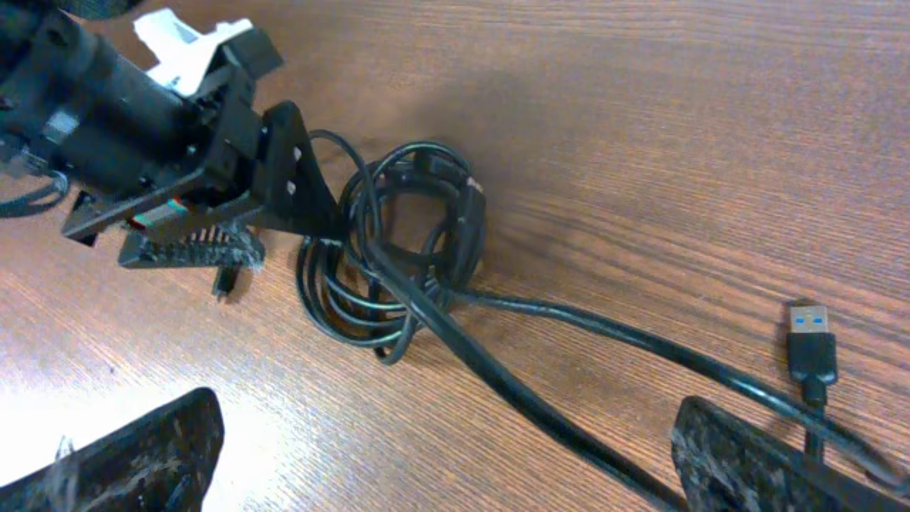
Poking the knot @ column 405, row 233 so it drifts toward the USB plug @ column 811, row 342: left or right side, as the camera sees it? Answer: left
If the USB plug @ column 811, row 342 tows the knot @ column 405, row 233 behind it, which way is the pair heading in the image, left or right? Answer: right
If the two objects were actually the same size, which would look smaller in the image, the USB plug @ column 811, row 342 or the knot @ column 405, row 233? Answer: the knot
